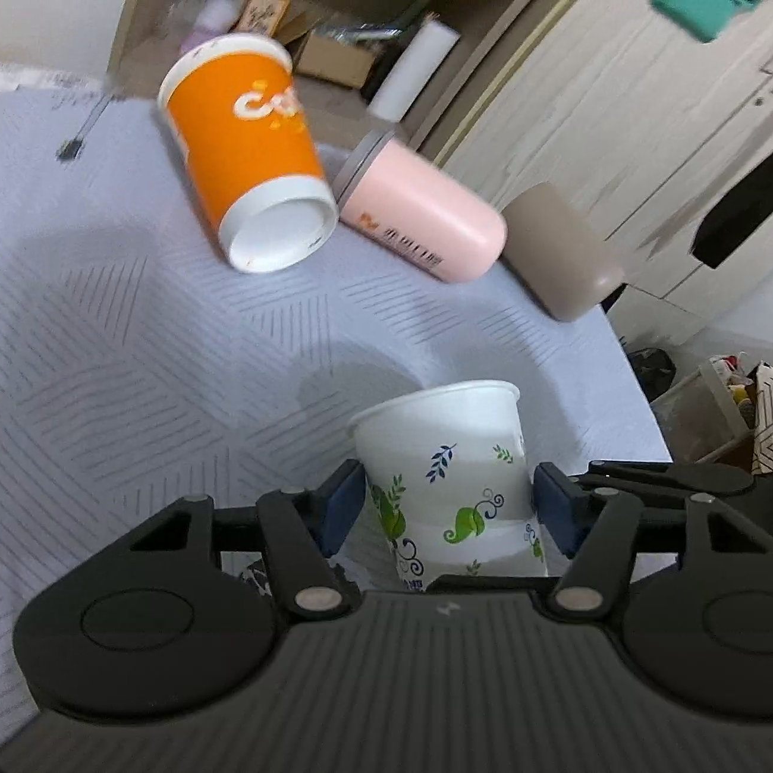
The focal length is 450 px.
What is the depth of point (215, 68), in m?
0.179
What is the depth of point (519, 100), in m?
0.523
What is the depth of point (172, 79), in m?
0.181
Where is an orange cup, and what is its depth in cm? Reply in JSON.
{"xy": [230, 106], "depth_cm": 17.7}
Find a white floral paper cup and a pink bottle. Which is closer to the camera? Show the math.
White floral paper cup: pixel (441, 455), depth: about 13.1 cm
Pink bottle: pixel (392, 194), depth: about 24.9 cm
Depths: 13.1 < 24.9
Closer: white floral paper cup
